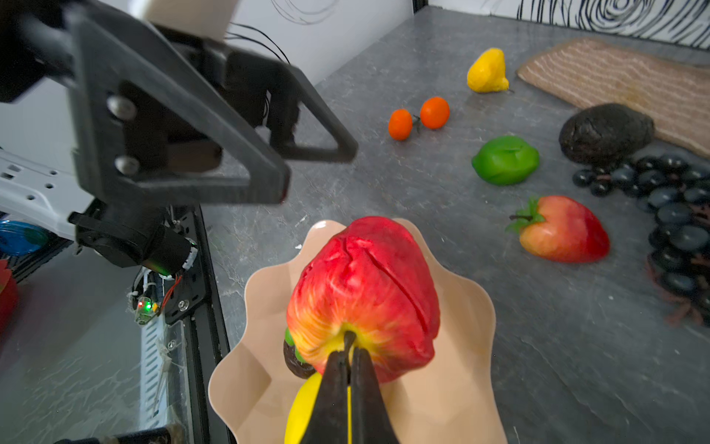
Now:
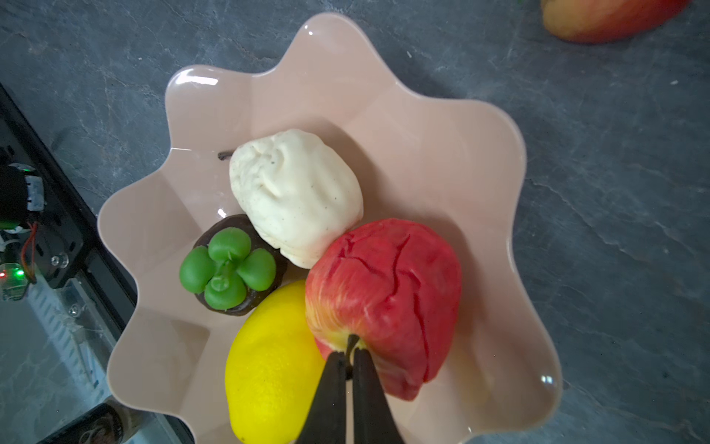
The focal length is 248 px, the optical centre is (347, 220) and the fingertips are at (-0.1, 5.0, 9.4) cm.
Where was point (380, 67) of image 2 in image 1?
[422, 243]
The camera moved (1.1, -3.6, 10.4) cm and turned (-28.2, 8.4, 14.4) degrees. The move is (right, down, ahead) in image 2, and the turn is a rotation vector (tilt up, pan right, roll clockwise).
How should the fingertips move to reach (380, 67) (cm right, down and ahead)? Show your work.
Same point in image 1: (422, 243)
Lens distortion: small, but non-square pixels can throw off triangulation
Depth by eye ~ 12.4 cm
Right of the camera ~ 1.7 cm
Down from the camera ~ -7.1 cm
Offset = (right, down, depth) - fingertips = (1.7, -7.1, 12.4) - (-0.1, 5.0, 9.4) = (1.8, -12.1, 3.0) cm
Between the fingers? no
